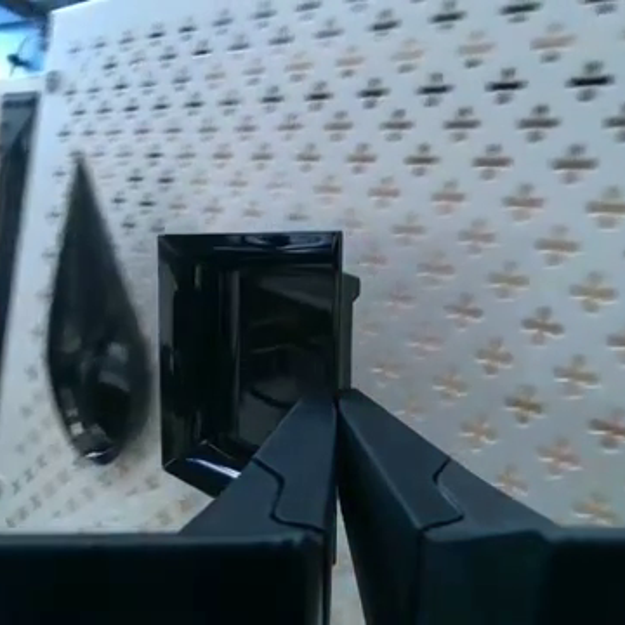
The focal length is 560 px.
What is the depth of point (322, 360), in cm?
12.3
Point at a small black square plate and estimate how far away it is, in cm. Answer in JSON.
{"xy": [240, 339], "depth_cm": 12.9}
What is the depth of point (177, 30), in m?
0.17
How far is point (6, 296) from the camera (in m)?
0.52
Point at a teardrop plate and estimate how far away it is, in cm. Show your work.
Location: (96, 339)
Edge pixels: (69, 193), (113, 459)
Size in pixels = sqrt((113 - 69)^2 + (459 - 193)^2) = 270 px
Actual size: about 8.7 cm
Distance from the camera = focal length * actual size / size in pixels = 560 * 8.7 / 270 = 18.0 cm
